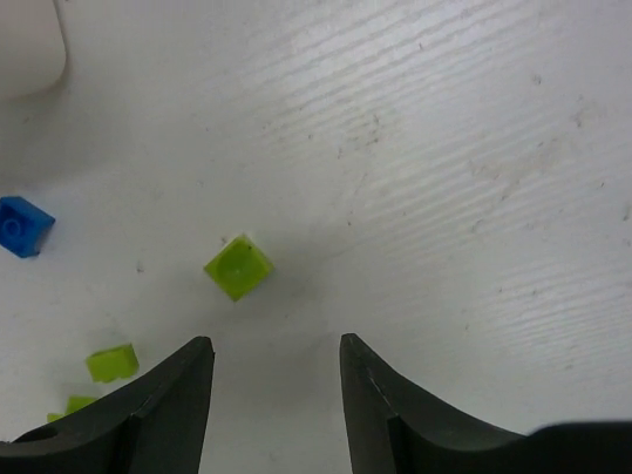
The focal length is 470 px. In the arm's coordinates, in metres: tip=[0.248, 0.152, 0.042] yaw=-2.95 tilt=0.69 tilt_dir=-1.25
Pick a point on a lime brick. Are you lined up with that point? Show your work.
Lime brick: at (238, 266)
Where the gripper would land, going straight down: (283, 327)
Gap right in the image ~ -0.014 m
Gap up in the image ~ 0.023 m
Image right, in the arm's axes = (cos(yaw), sin(yaw)) = (cos(-2.95), sin(-2.95)) = (-0.982, -0.190)
Image up, in the arm's axes = (-sin(yaw), cos(yaw)) = (0.190, -0.982)
Move = gap right * image right + gap up * image up = -0.014 * (-0.982, -0.190) + 0.023 * (0.190, -0.982) = (0.018, -0.020) m
Goal = tip + move = (0.248, 0.152) + (0.018, -0.020) = (0.266, 0.132) m
Length of the move = sqrt(0.018**2 + (-0.020)**2) = 0.027 m
Lined up (within 0.02 m)? 0.027 >= 0.02, so no
